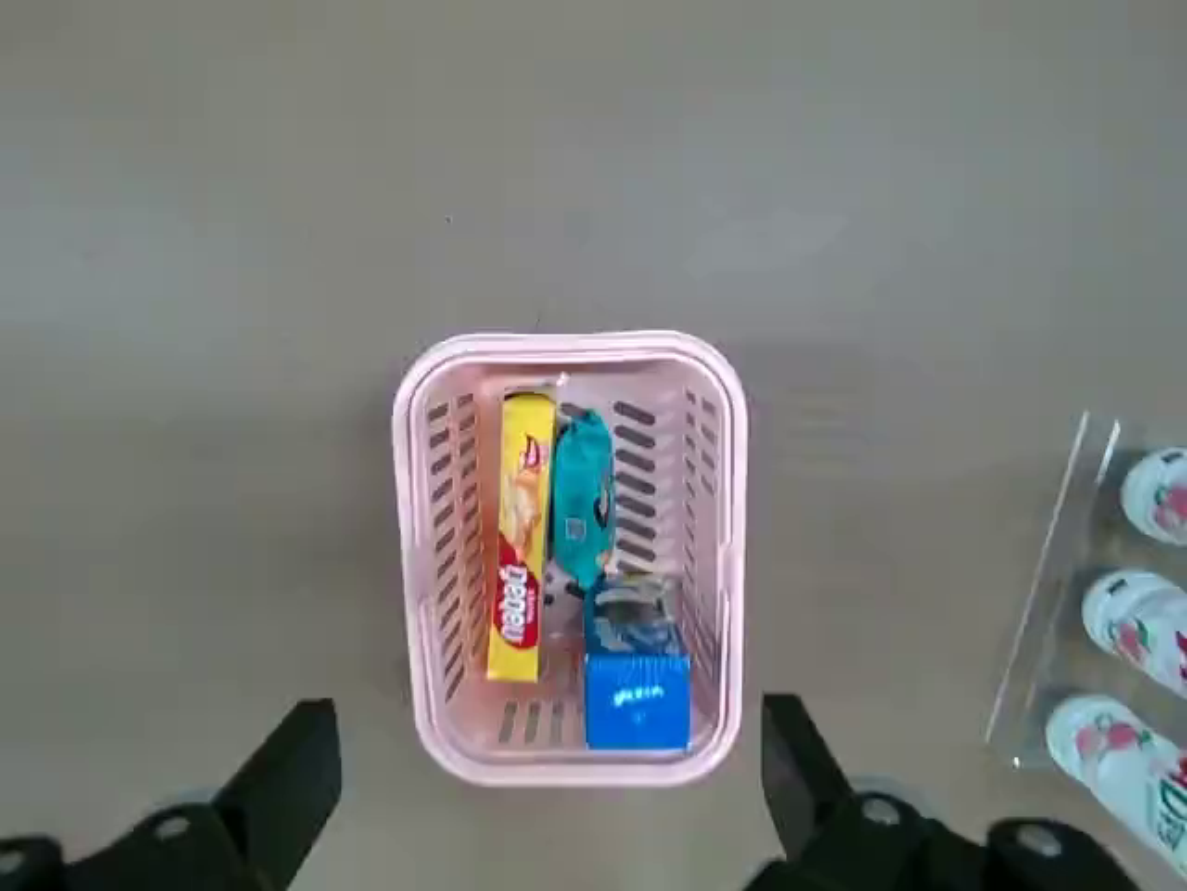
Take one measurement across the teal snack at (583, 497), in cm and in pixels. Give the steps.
Actual size ≈ 12.8 cm
Opposite edges: (583, 414), (583, 589)
Size in the image = 589 − 414 = 175 px
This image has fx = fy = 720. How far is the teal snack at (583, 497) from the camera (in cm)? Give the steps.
Depth = focal length × actual size / size in the image = 720 × 12.8 / 175 = 52.7 cm
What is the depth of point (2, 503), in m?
0.57
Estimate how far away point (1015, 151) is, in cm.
51.0
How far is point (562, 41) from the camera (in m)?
0.50
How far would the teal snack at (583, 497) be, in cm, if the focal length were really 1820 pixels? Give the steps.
Depth = focal length × actual size / size in the image = 1820 × 12.8 / 175 = 133.1 cm
